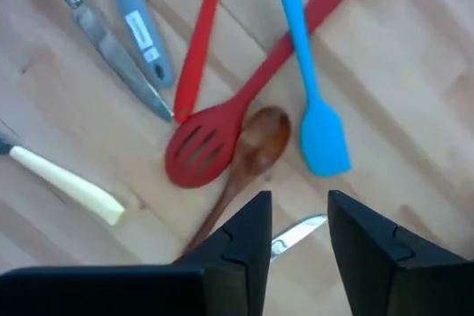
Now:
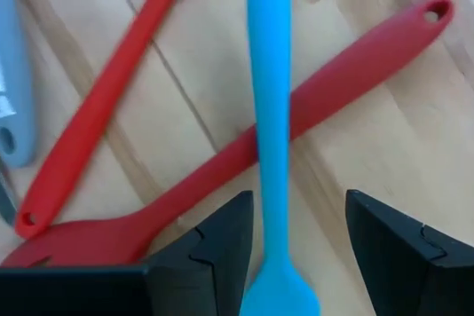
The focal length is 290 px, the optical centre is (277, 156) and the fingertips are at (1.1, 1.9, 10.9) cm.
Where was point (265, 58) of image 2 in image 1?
out of view
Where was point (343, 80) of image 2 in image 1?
out of view
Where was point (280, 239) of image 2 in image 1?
[315, 89]
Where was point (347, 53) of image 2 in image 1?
out of view
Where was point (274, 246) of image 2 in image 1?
[312, 96]
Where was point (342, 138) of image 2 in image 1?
[334, 29]
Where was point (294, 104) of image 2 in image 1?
[307, 14]
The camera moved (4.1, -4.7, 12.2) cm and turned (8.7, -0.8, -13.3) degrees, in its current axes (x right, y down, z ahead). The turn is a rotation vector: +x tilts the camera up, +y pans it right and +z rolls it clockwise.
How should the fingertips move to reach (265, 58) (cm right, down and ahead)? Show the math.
In image 1: out of view, so can't triangulate
Estimated depth ≈ 10.7 cm
Right of the camera = (x − centre x) × depth / focal length = (265 − 277) × 10.7 / 290 = -0.4 cm
Down from the camera = (y − centre y) × depth / focal length = (58 − 156) × 10.7 / 290 = -3.6 cm
From the fingertips = (right, down, depth) − fingertips = (-0.4, -3.6, 10.7) − (1.1, 1.9, 10.9) = (-1.5, -5.5, -0.2) cm
Between the fingers? no
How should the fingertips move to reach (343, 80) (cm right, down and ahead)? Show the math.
In image 1: out of view, so can't triangulate
Estimated depth ≈ 12.9 cm
Right of the camera = (x − centre x) × depth / focal length = (343 − 277) × 12.9 / 290 = 2.9 cm
Down from the camera = (y − centre y) × depth / focal length = (80 − 156) × 12.9 / 290 = -3.4 cm
From the fingertips = (right, down, depth) − fingertips = (2.9, -3.4, 12.9) − (1.1, 1.9, 10.9) = (1.8, -5.3, 2.0) cm
Between the fingers? no
